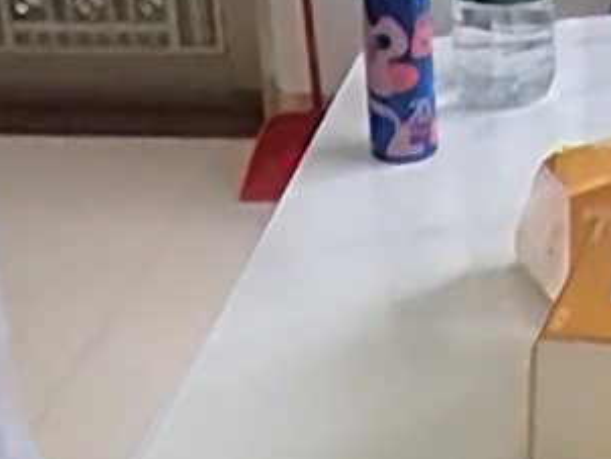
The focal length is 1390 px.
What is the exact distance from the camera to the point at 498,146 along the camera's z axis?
1.19 metres

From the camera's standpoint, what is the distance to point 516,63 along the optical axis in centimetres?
118.7

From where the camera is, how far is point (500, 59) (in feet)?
3.89

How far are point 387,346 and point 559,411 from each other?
0.715 feet

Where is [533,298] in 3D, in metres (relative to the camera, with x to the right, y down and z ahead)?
(0.146, 0.044, 0.886)

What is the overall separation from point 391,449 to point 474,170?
1.545 ft

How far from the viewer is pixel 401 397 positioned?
0.84 metres

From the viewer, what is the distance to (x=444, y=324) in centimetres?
89.8

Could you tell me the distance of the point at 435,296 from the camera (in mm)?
924

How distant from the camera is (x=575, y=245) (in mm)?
824

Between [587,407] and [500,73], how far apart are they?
550 mm

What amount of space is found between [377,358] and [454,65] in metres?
0.40

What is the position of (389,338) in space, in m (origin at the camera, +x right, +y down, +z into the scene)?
(0.055, 0.071, 0.913)

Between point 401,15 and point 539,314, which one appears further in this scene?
point 401,15

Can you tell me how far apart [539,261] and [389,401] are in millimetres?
139

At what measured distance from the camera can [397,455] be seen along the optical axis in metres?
0.76

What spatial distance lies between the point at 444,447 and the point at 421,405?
6.1 centimetres

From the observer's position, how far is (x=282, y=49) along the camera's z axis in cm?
292.8

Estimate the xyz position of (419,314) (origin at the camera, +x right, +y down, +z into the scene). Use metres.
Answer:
(0.075, 0.056, 0.915)
